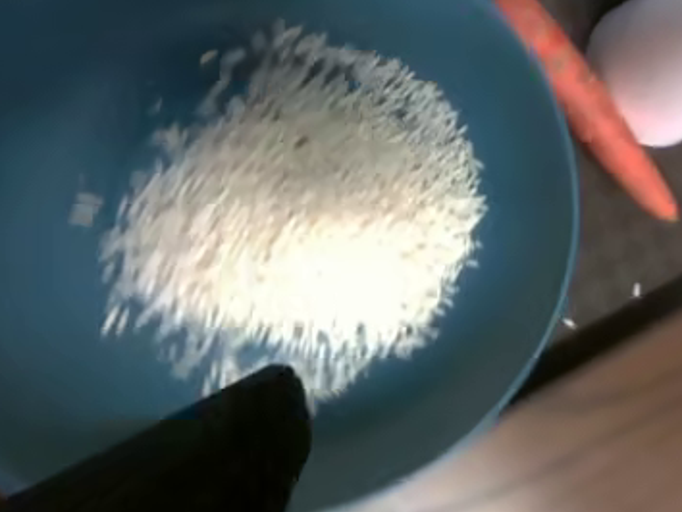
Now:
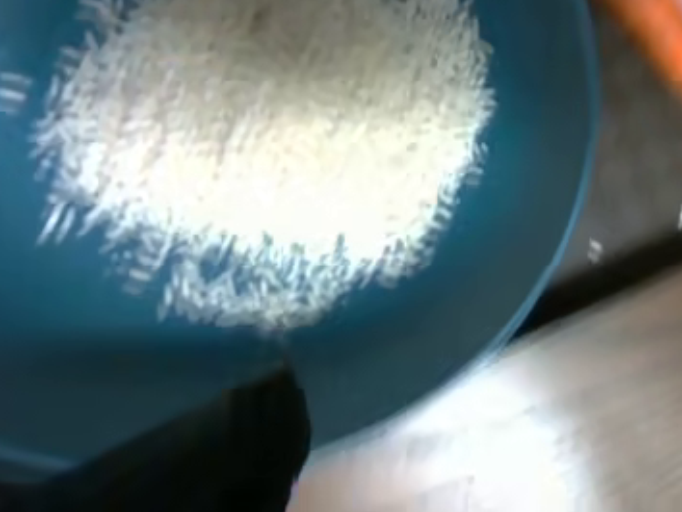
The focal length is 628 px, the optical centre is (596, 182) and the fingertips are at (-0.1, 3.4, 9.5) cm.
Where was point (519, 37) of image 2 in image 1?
[507, 152]
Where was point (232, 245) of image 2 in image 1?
[266, 336]
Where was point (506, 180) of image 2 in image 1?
[499, 266]
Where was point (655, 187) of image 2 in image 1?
[612, 271]
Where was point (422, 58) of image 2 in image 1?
[428, 174]
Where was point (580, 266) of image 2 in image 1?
[564, 334]
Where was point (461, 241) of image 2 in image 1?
[464, 321]
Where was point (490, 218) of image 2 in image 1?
[488, 300]
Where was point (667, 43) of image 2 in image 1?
[617, 152]
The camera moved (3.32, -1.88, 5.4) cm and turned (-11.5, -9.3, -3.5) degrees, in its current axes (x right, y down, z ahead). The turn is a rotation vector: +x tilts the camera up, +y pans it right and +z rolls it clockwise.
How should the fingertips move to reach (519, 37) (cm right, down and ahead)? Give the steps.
Same point in image 1: (507, 152)
Lens distortion: small
With the camera's turn undone = (507, 152) rotated by (11.5, 9.3, 3.5) degrees = (615, 21)
Disparity in x = 615 - 519 = 96 px
Pixels from centre = 615 - 596 = 19 px
Depth = (focal length * move right - pixels from centre * move ahead) / disparity = (628 * 3.32 - 19 * 5.4) / 96 = (2084.96 - 102.6) / 96 = 1982.36 / 96 = 20.6 cm
Right of the camera = (x - centre x) * depth / focal length = (519 - 596) * 20.6 / 628 = -2.5 cm
Down from the camera = (y - centre y) * depth / focal length = (37 - 182) * 20.6 / 628 = -4.8 cm
From the fingertips = (right, down, depth) - fingertips = (-2.5, -4.8, 20.6) - (-0.1, 3.4, 9.5) = (-2.4, -8.2, 11.1) cm
Between the fingers? no
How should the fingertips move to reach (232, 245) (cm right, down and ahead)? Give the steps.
Same point in image 1: (266, 336)
Lens distortion: small
With the camera's turn undone = (266, 336) rotated by (11.5, 9.3, 3.5) degrees = (389, 186)
Disparity in x = 389 - 232 = 157 px
Pixels from centre = 389 - 596 = -207 px
Depth = (focal length * move right - pixels from centre * move ahead) / disparity = (628 * 3.32 - (-207) * 5.4) / 157 = (2084.96 - (-1117.8)) / 157 = 3202.76 / 157 = 20.4 cm
Right of the camera ~ -12.0 cm
Down from the camera ~ 2.1 cm
From the fingertips = (right, down, depth) - fingertips = (-12.0, 2.1, 20.4) - (-0.1, 3.4, 9.5) = (-11.9, -1.3, 10.9) cm
Between the fingers? no
